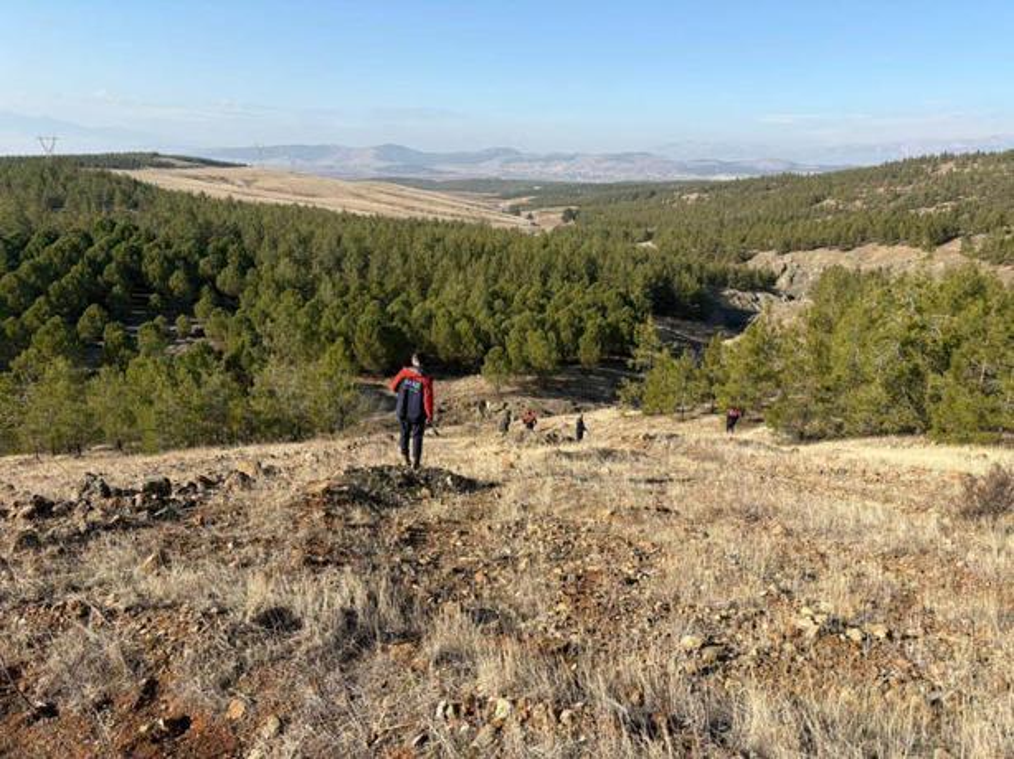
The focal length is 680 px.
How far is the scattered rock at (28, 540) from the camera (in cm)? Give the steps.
Opposite edges: (12, 542), (42, 542)
Actual size ≈ 36.5 cm
Size in the image = 42 − 12 = 30 px
Distance = focal length × actual size ÷ size in the image = 680 × 36.5 ÷ 30 = 827.3 cm
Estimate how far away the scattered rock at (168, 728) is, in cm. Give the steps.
Opposite edges: (139, 734), (191, 722)
Actual size ≈ 36.9 cm
Size in the image = √((191 − 139)² + (734 − 722)²) = 53 px
Distance = focal length × actual size ÷ size in the image = 680 × 36.9 ÷ 53 = 473.4 cm
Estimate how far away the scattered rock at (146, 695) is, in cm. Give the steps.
Opposite edges: (152, 676), (139, 709)
Actual size ≈ 27.0 cm
Size in the image = √((152 − 139)² + (709 − 676)²) = 35 px
Distance = focal length × actual size ÷ size in the image = 680 × 27.0 ÷ 35 = 524.6 cm
